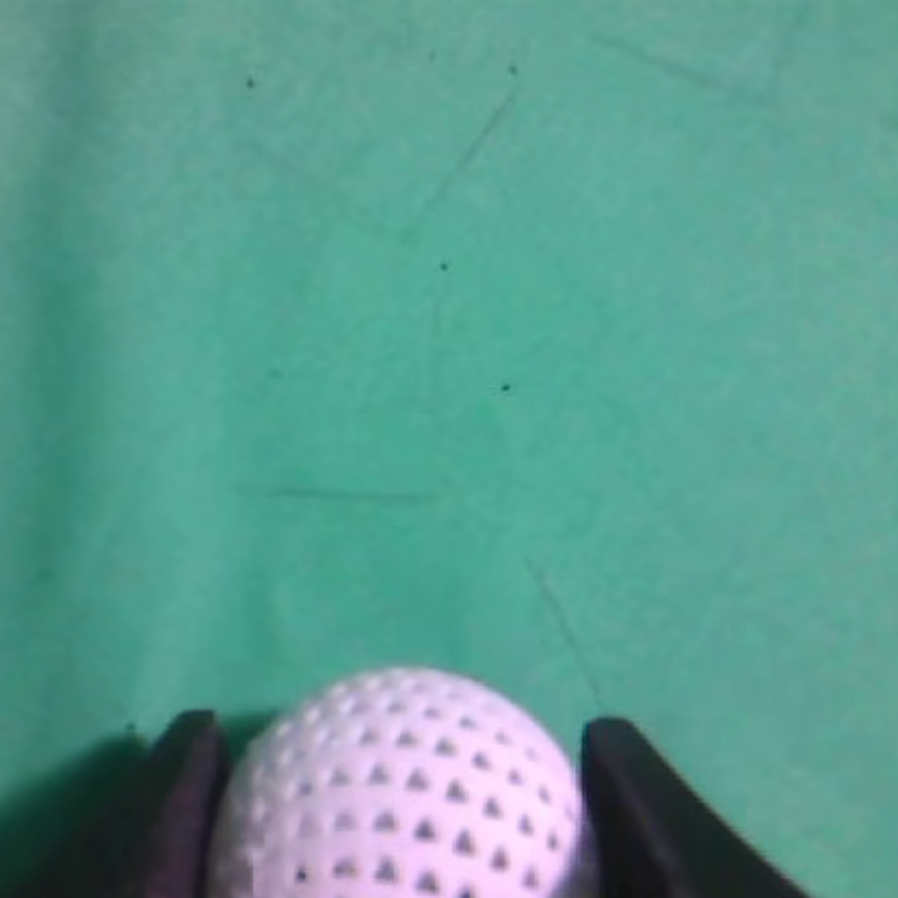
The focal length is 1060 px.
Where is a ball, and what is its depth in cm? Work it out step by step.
Location: (403, 881)
Opposite edges: (210, 853), (593, 853)
Apparent span = 593 − 210 = 383 px
Real span ≈ 3.5 cm
Distance from the camera = focal length × real span / apparent span = 1060 × 3.5 / 383 = 9.7 cm
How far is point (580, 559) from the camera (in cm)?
14.7
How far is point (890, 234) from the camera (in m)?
0.159
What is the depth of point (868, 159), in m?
0.162
